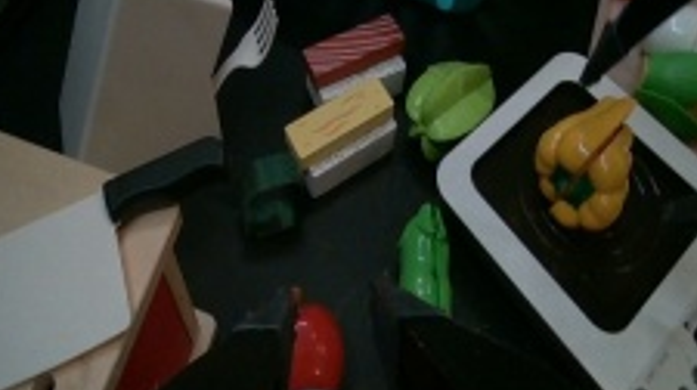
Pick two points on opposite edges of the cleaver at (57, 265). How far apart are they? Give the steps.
Physical span ≈ 5.5 cm
Endpoints: (36, 221), (96, 344)
Span in the image = sqrt((96 - 36)^2 + (344 - 221)^2) = 137 px
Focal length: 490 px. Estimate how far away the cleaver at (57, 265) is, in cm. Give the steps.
Depth = focal length * physical span / span in the image = 490 * 5.5 / 137 = 19.7 cm
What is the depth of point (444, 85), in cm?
36.1
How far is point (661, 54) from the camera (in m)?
0.37
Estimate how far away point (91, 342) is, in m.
0.19
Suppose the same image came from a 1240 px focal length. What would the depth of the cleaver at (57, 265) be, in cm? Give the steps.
Depth = focal length * physical span / span in the image = 1240 * 5.5 / 137 = 49.8 cm
